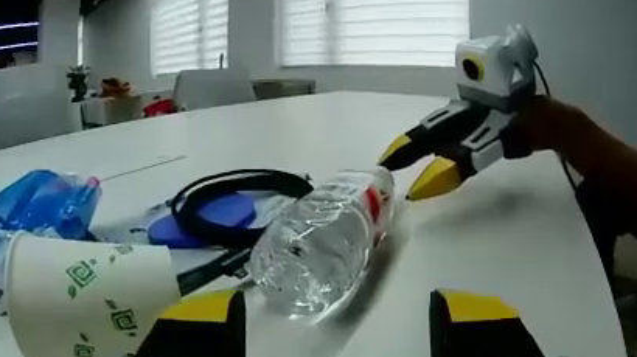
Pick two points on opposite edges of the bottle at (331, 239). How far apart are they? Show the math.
Physical size ≈ 5.9 cm
Opposite edges: (293, 201), (362, 270)
Size in pixels = √((362 − 293)² + (270 − 201)²) = 98 px
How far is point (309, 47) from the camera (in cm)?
269.6
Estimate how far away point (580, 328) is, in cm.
13.3
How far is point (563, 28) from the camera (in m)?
1.731
